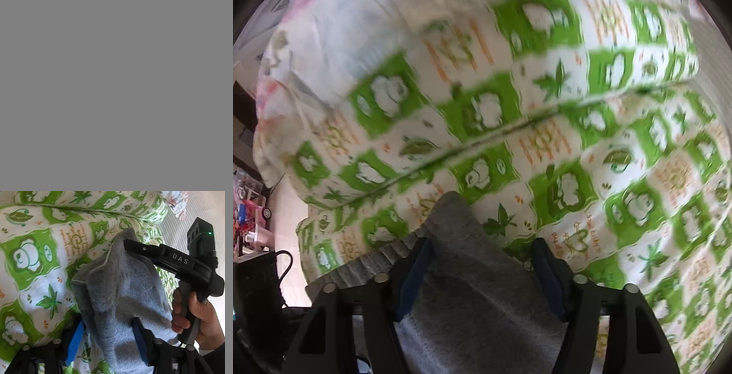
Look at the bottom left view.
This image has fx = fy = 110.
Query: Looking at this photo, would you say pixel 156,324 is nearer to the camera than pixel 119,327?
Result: no
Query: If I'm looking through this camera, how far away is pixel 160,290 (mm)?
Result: about 173 mm
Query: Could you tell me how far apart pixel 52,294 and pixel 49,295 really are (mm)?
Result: about 4 mm
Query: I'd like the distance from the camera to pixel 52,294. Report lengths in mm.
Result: about 93 mm
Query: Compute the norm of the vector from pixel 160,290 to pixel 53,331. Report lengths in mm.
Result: about 161 mm
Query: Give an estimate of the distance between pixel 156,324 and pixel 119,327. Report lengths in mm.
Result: about 83 mm
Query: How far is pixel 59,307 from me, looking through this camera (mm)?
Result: about 97 mm
